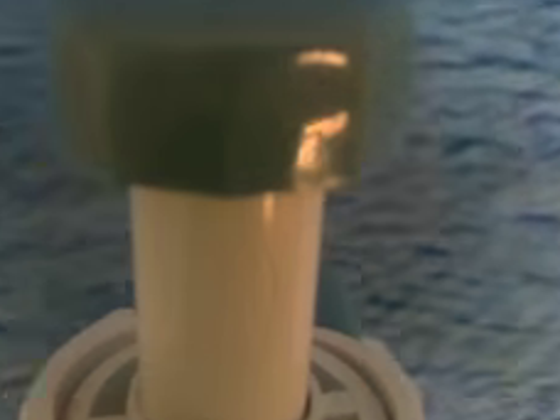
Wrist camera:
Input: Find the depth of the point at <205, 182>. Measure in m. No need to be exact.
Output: About 0.06 meters from the camera.
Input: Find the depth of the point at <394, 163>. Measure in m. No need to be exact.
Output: About 0.09 meters from the camera.
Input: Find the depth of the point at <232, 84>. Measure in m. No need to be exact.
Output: About 0.06 meters from the camera.
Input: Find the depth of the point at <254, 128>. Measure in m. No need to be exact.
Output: About 0.06 meters from the camera.
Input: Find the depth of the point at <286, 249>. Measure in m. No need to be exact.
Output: About 0.07 meters from the camera.
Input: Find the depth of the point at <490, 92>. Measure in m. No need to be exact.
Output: About 0.08 meters from the camera.
